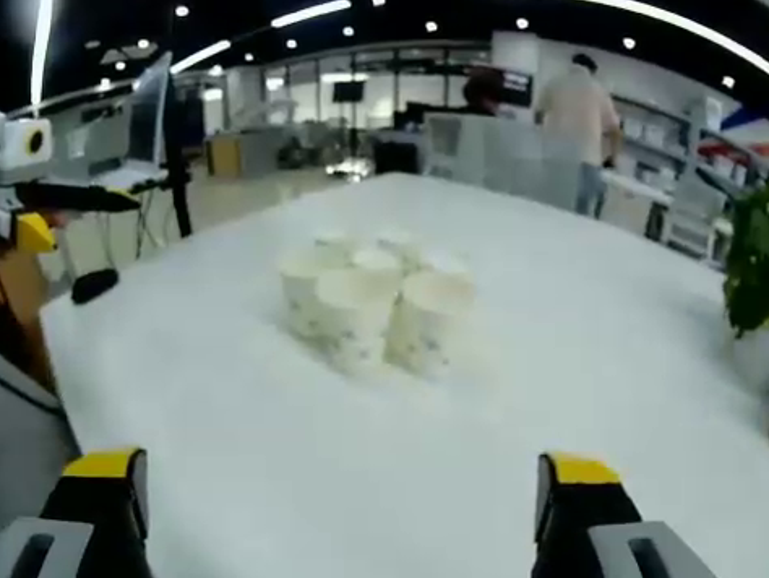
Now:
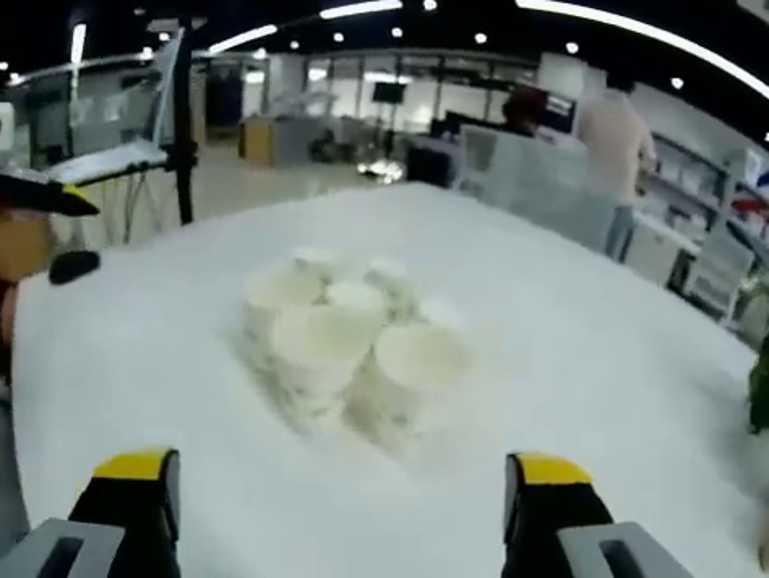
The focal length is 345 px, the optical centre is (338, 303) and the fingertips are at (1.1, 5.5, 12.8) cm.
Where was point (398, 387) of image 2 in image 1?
[427, 313]
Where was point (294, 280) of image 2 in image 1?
[320, 253]
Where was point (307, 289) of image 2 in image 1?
[334, 259]
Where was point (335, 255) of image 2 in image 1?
[346, 234]
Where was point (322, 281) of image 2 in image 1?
[343, 253]
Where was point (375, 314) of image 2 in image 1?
[394, 270]
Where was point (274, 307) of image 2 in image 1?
[311, 275]
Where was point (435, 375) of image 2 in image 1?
[455, 304]
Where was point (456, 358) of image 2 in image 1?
[466, 291]
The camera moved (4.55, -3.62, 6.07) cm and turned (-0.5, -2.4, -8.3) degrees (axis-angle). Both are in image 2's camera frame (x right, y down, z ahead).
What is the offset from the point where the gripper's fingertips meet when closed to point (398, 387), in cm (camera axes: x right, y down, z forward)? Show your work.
Same point in image 1: (427, 313)
Lens distortion: small
Corrected for the turn = (427, 313) rotated by (0.5, 2.4, 8.3) degrees = (440, 324)
Disparity in y = 324 - 387 = -63 px
Pixels from centre = 324 - 303 = 21 px
Depth = (focal length · move down - pixels from centre · move ahead) / disparity = (345 · (-3.62) - 21 · 6.07) / (-63) = (-1248.9 - 127.47) / (-63) = -1376.37 / (-63) = 21.8 cm
Right of the camera ≈ 3.9 cm
Down from the camera ≈ 5.5 cm
From the fingertips = (right, down, depth) - fingertips = (3.9, 5.5, 21.8) - (1.1, 5.5, 12.8) = (2.8, 0.0, 9.0) cm
Is that point where the fingertips would close? no
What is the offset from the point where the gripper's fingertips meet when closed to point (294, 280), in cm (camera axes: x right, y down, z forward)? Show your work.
Same point in image 1: (320, 253)
Lens distortion: small
Corrected for the turn = (320, 253) rotated by (0.5, 2.4, 8.3) degrees = (342, 249)
Disparity in x = 342 - 294 = 48 px
Pixels from centre = 342 - 338 = 4 px
Depth = (focal length · move right - pixels from centre · move ahead) / disparity = (345 · 4.55 - 4 · 6.07) / 48 = (1569.75 - 24.28) / 48 = 1545.47 / 48 = 32.2 cm
Right of the camera = (x - centre x) · depth / focal length = (294 - 338) · 32.2 / 345 = -4.1 cm
Down from the camera = (y - centre y) · depth / focal length = (280 - 303) · 32.2 / 345 = -2.1 cm
From the fingertips = (right, down, depth) - fingertips = (-4.1, -2.1, 32.2) - (1.1, 5.5, 12.8) = (-5.2, -7.6, 19.4) cm
Is that point where the fingertips would close? no
